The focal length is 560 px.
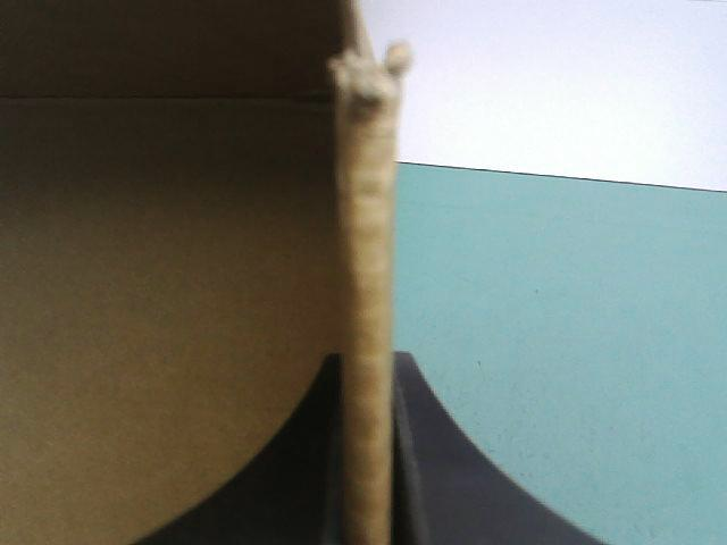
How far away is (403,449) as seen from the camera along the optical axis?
0.275ft

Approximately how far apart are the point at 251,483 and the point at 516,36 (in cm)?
55.6

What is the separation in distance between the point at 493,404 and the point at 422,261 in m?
0.144

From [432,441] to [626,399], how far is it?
0.418m

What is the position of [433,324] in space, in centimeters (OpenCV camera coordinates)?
(6.2, 6.8, 48.7)

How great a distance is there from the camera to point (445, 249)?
1.736ft

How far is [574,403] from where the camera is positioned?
0.442m

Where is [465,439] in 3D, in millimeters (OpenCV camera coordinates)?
(15, 29, 85)

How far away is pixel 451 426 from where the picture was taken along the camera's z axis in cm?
8.9

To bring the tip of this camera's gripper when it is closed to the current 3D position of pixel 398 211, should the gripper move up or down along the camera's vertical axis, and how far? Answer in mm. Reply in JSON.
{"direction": "up", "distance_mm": 66}

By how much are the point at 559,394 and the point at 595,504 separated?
0.264 ft

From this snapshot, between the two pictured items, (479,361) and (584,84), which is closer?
(479,361)

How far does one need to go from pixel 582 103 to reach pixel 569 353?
10.06 inches

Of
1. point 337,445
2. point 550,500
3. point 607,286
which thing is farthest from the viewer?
point 607,286

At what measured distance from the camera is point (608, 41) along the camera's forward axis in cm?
54.2

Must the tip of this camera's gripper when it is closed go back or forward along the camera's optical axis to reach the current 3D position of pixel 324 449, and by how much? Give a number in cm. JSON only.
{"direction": "back", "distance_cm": 4.1}

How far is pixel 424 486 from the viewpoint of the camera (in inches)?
2.88

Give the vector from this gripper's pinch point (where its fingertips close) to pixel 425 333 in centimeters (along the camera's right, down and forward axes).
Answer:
(5.3, 4.3, 36.0)

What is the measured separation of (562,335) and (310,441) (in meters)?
0.431

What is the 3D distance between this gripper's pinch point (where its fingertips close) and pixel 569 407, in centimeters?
36.8

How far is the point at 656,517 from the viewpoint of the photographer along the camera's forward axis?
15.51 inches

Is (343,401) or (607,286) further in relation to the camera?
(607,286)

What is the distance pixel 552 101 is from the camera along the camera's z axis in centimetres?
56.6

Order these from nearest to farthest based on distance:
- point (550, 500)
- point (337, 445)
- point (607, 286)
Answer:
point (337, 445) → point (550, 500) → point (607, 286)

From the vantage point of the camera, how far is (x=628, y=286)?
49.7 cm

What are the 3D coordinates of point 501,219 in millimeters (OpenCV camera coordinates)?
(135, -26, 544)

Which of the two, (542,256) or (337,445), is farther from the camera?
(542,256)
